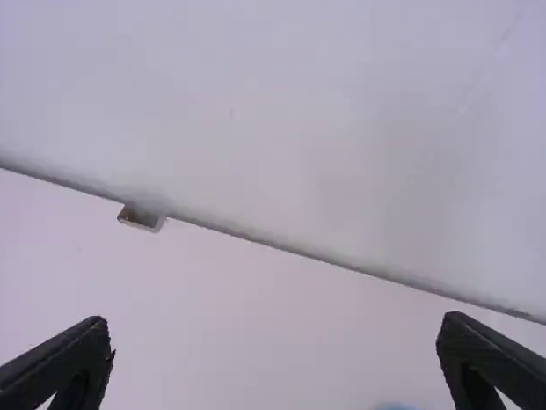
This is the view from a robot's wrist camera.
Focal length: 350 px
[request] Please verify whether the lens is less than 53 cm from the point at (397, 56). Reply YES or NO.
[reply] YES
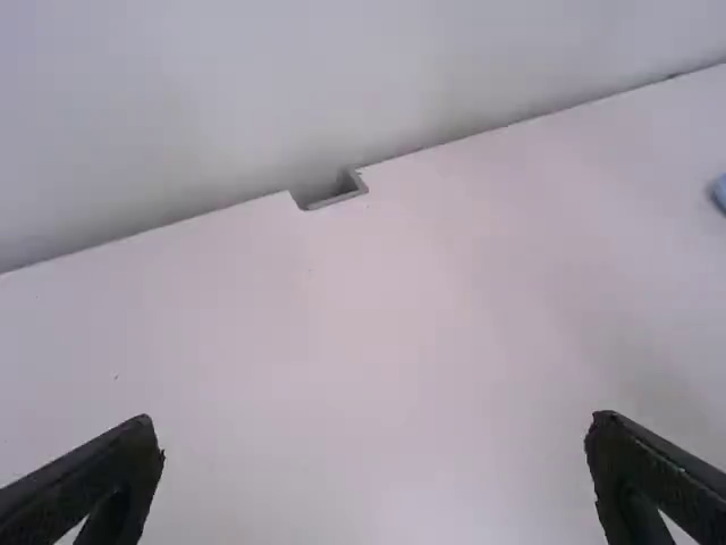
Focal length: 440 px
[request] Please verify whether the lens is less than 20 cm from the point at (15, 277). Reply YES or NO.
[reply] NO
